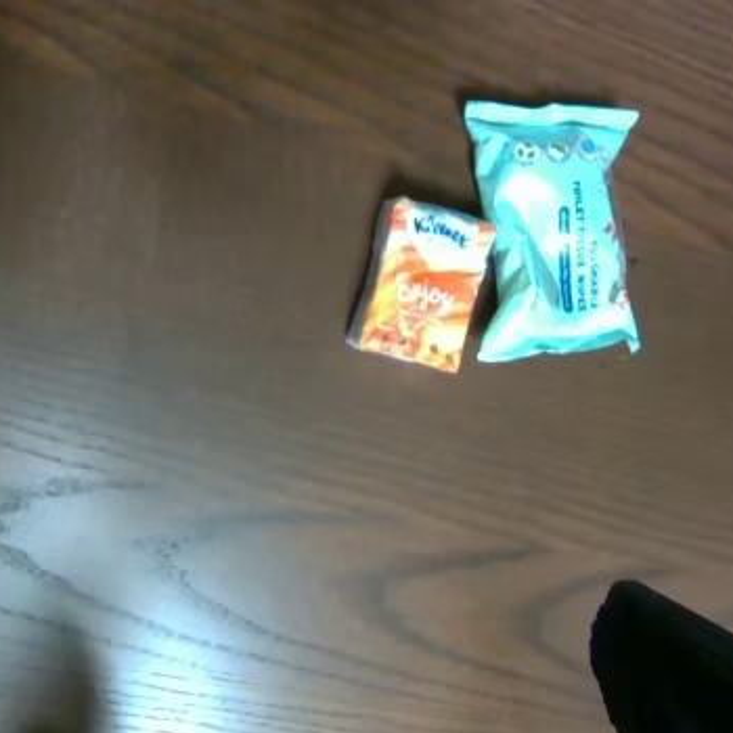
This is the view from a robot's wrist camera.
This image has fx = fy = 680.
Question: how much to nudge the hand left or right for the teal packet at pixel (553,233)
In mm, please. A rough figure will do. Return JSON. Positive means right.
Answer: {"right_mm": 131}

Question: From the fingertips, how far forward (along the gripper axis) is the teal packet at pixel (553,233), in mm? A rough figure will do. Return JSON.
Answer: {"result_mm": 238}

